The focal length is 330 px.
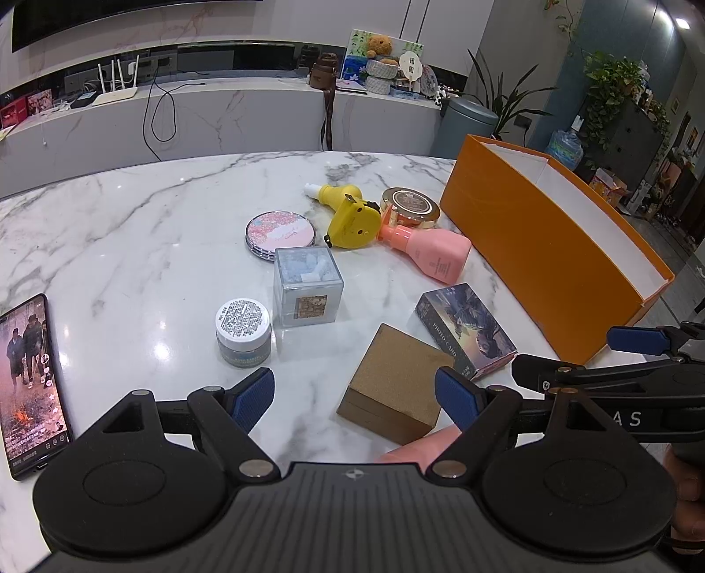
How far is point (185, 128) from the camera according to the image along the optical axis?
3.435 feet

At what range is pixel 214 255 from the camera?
28.9 cm

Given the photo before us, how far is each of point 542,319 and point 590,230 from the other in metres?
0.227

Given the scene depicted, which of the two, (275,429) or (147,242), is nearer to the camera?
(275,429)

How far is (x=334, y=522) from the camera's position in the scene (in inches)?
1.80

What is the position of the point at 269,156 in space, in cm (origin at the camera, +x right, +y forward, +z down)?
(-12.8, 44.6, -20.0)

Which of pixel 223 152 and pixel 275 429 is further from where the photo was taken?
pixel 223 152

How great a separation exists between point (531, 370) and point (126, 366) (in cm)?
26.4

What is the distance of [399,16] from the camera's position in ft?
3.732

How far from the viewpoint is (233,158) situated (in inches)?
16.72

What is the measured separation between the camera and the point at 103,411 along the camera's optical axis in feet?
0.549

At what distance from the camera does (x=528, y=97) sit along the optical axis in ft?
5.388

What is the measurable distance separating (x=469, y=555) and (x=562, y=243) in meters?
0.308

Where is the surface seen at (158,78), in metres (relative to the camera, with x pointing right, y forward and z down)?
(-0.844, 0.997, -0.914)

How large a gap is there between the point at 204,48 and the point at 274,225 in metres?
1.354

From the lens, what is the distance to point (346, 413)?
0.203 metres

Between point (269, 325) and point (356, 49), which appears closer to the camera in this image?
point (269, 325)
